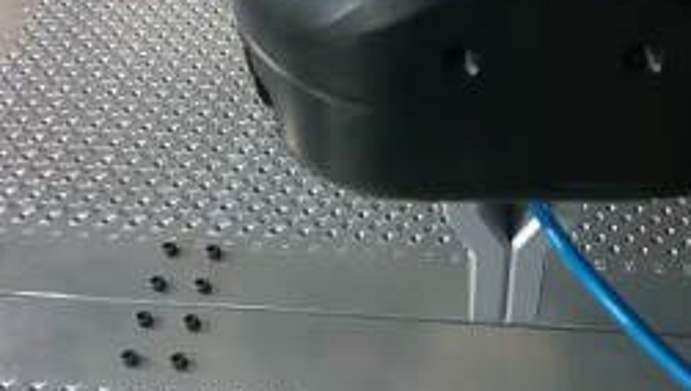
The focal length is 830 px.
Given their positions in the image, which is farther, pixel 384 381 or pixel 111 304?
pixel 111 304

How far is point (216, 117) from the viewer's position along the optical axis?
0.692 m

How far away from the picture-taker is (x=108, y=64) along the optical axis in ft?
2.452

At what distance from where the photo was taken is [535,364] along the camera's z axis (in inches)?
19.84

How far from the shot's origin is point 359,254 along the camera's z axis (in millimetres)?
579

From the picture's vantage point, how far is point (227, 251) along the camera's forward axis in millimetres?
589

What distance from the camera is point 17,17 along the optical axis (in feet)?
2.636

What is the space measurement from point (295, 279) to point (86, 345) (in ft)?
0.447

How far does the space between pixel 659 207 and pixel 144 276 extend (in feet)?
1.196

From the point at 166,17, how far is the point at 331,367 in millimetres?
411

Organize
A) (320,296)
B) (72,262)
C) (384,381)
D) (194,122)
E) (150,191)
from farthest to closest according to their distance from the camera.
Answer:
1. (194,122)
2. (150,191)
3. (72,262)
4. (320,296)
5. (384,381)

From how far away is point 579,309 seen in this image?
0.532 m

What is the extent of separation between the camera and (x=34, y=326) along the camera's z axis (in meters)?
0.555

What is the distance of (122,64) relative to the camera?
0.746 meters

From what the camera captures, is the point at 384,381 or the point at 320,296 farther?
the point at 320,296

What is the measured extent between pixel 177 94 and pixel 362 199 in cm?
19.5

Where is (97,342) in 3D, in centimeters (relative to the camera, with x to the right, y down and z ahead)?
(-15.5, 9.3, 54.2)

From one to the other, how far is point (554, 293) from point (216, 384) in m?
0.225

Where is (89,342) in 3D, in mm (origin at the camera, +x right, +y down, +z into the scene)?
(-160, 93, 543)

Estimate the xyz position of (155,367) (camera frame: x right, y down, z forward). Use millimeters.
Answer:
(-117, 106, 525)

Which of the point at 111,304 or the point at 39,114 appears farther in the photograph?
the point at 39,114

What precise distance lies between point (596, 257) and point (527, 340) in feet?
0.289

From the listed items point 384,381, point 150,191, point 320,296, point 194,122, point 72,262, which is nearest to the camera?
point 384,381
